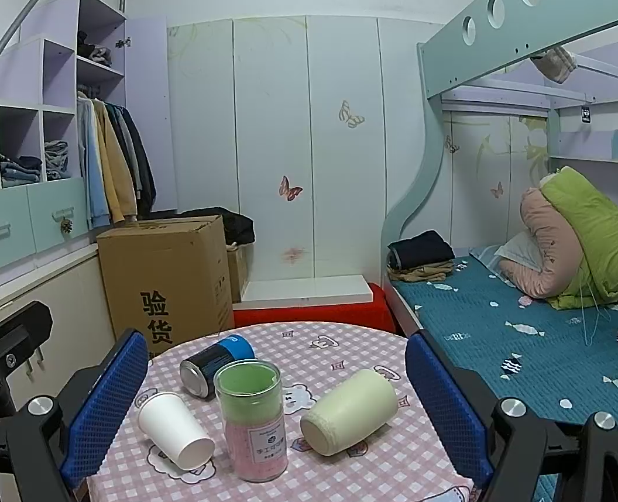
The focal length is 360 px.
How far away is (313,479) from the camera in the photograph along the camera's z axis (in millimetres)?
348

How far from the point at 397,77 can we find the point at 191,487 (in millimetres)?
1958

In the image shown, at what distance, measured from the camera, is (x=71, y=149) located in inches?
47.90

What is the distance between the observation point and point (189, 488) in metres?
0.325

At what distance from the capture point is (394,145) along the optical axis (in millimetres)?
1843

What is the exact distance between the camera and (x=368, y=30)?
168.8 centimetres

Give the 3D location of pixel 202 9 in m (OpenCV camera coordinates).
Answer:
(-0.562, -1.347, 1.620)

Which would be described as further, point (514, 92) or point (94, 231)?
point (514, 92)

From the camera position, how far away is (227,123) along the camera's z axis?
1.779 meters

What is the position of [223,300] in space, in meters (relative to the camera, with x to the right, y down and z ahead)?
(-0.341, 0.200, 1.416)

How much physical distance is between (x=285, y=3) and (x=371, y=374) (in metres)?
1.945

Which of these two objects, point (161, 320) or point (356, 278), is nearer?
point (161, 320)

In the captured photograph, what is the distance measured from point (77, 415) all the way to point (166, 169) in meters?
1.876

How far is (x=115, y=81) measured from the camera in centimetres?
159.5

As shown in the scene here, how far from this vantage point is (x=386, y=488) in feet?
1.070

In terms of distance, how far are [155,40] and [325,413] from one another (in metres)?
1.953

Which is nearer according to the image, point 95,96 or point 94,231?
point 94,231
